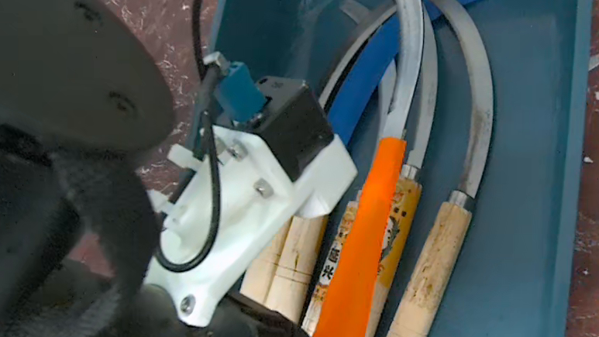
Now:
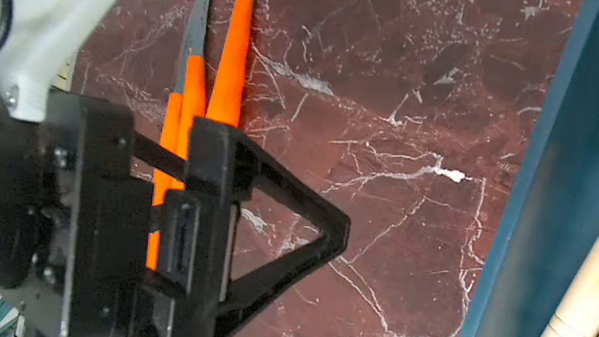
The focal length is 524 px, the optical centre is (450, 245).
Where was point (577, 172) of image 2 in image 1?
hidden
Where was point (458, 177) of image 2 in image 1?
hidden
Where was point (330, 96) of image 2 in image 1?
hidden
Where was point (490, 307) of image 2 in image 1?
hidden
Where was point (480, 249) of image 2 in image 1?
hidden
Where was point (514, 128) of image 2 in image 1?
hidden
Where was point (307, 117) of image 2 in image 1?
hidden
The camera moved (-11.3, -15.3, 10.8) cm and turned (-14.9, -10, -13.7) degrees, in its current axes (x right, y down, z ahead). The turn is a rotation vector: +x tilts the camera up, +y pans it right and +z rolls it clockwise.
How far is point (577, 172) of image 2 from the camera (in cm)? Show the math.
Same point in image 1: hidden, so can't triangulate
Depth by eye ≈ 25.5 cm
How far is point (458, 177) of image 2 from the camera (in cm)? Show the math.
Same point in image 1: hidden, so can't triangulate
Depth by eye ≈ 31.8 cm
